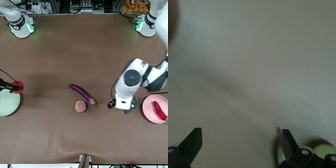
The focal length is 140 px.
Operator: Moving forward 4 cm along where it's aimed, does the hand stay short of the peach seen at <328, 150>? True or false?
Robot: true
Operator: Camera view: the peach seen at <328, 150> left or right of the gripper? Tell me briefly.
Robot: Right, judging by the image.
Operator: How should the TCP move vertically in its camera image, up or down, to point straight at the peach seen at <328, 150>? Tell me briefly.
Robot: Down, in the image.
